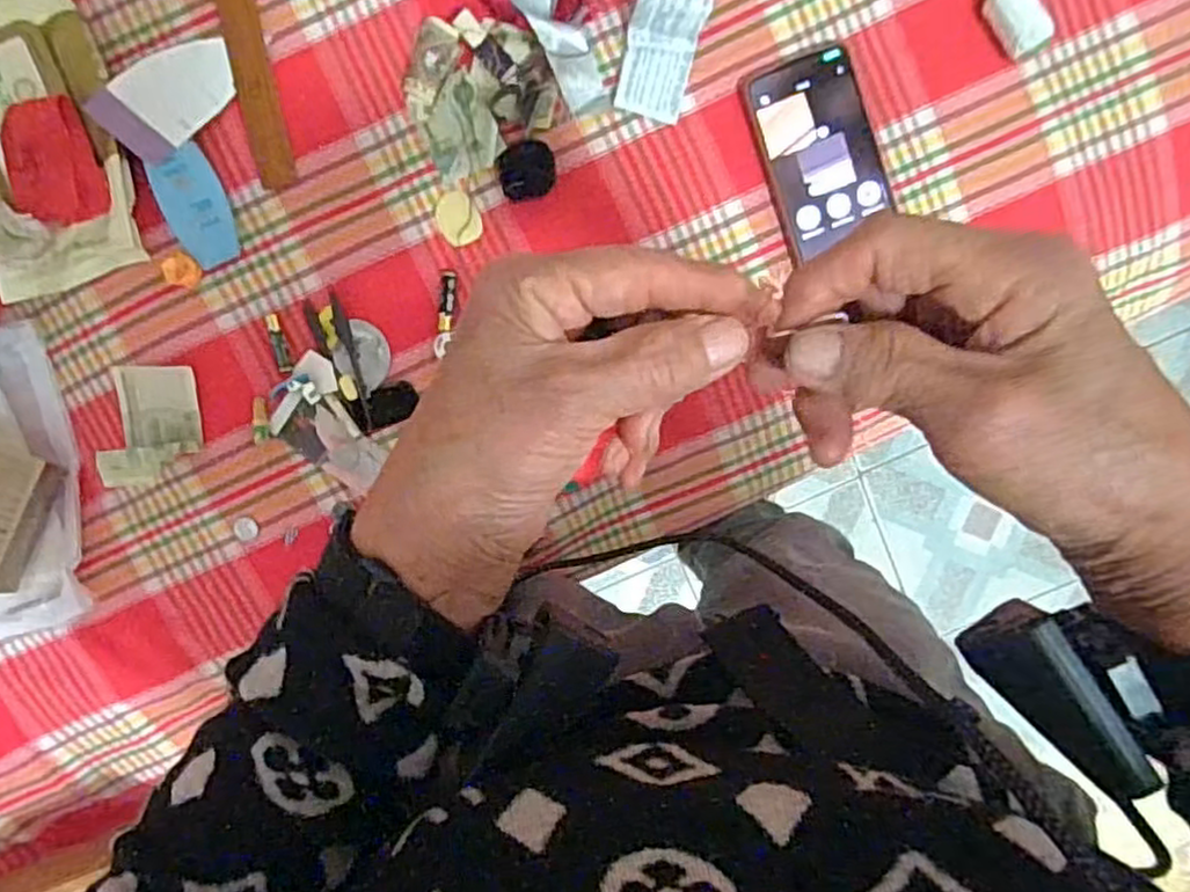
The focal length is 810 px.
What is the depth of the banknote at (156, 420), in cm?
58.3
